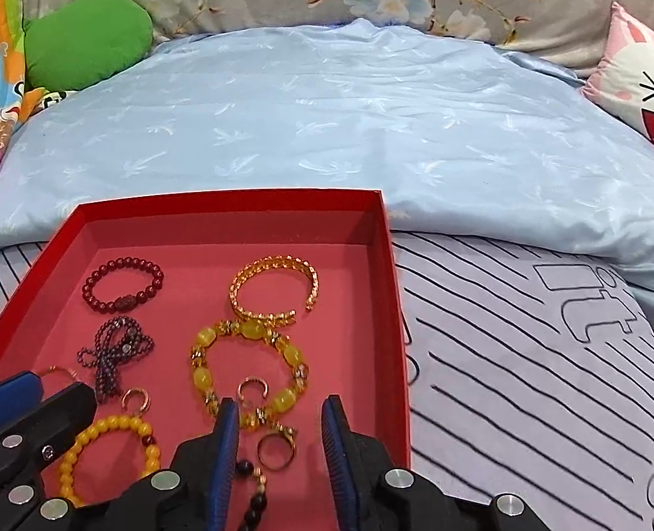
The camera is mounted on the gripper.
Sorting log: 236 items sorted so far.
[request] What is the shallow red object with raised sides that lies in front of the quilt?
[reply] An open box or tray.
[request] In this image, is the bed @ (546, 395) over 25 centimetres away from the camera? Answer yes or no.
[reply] No.
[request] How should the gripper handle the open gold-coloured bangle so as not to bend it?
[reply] Grip it gently, with light pressure.
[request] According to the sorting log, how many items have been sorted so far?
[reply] 236 items.
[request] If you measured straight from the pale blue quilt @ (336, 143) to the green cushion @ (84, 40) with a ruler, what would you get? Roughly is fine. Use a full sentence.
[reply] The straight-line distance between the pale blue quilt @ (336, 143) and the green cushion @ (84, 40) is 75 centimetres.
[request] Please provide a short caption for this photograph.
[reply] Robot gripper above assorted jewellery on a bed.
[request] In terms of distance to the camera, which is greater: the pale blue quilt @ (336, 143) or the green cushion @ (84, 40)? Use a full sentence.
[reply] Of the pale blue quilt @ (336, 143) and the green cushion @ (84, 40), the one sitting further away is the green cushion.
